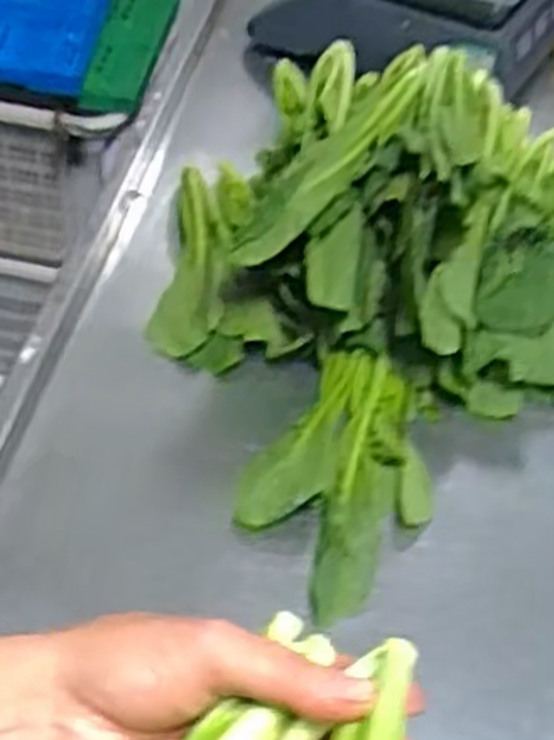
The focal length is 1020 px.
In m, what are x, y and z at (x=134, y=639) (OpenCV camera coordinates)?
(-0.052, 0.098, 0.361)

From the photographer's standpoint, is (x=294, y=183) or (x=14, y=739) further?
(x=294, y=183)

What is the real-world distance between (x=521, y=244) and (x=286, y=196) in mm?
211

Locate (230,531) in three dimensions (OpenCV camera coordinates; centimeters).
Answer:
(-3.5, 12.2, 76.3)

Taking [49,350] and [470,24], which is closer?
[49,350]

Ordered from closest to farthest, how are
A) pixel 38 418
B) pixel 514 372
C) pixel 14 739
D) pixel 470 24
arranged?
pixel 14 739 → pixel 38 418 → pixel 514 372 → pixel 470 24

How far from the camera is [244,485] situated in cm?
78.4

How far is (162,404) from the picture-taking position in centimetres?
86.6

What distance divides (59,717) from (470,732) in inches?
15.02

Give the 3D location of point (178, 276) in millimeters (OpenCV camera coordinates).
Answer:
(-93, -85, 982)

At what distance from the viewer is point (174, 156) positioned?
46.10 inches

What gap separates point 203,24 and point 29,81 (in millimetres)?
374

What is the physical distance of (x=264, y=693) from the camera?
0.35 meters

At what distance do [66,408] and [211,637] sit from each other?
1.600 feet

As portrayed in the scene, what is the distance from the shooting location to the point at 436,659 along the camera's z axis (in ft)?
2.29

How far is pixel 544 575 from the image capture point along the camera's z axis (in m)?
0.76

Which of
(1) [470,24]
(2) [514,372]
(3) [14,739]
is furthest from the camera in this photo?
(1) [470,24]

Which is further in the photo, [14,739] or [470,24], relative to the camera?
[470,24]

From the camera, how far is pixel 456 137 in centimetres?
91.3

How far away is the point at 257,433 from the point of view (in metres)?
0.84

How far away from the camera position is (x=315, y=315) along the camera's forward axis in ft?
2.92

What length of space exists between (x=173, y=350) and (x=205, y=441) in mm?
109

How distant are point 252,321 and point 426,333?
6.61 inches
